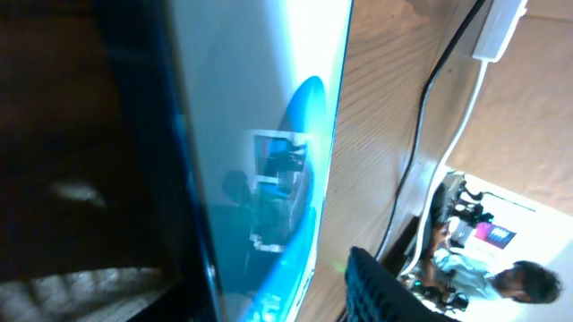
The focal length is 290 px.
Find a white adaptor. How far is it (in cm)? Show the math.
Pixel: (502, 16)
Edge pixels: (485, 23), (512, 33)
Span in pixels = √((512 - 485)² + (33 - 23)²) = 29 px
Physical span ≈ 3.0 cm
Depth = focal length × physical span / span in pixels = 290 × 3.0 / 29 = 30.0 cm
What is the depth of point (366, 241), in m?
0.28
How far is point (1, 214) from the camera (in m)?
0.04
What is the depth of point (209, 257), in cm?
7.1
